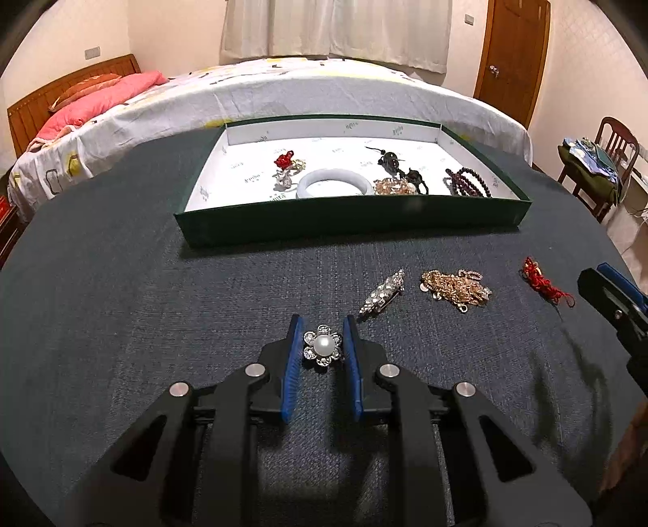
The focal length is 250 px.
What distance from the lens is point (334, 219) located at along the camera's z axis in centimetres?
17.2

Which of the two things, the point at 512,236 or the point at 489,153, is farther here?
the point at 489,153

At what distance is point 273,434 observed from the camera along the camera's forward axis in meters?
0.097

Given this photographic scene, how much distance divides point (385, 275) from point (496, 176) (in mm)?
214

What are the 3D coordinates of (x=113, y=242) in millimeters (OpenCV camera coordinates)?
(-202, -19, 177)

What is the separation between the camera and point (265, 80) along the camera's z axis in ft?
1.383

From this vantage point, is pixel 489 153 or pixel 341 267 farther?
pixel 489 153

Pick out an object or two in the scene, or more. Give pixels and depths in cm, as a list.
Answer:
- pearl flower brooch (323, 345): 11.9 cm
- dark cloth-covered table (122, 304): 13.6 cm
- green tray (352, 223): 17.8 cm

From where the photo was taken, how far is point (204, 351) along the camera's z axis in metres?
0.123

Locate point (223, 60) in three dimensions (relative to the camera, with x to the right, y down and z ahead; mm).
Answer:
(-734, -1483, 1276)

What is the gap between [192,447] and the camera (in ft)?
0.158

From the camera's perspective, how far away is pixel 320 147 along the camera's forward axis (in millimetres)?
294

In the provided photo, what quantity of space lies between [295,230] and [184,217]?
7.9 cm

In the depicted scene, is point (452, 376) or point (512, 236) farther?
point (512, 236)

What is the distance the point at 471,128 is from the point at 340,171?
0.482 meters

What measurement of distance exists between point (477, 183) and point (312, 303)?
0.878ft

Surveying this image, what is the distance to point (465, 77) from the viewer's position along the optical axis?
139.5cm

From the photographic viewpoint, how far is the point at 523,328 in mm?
134
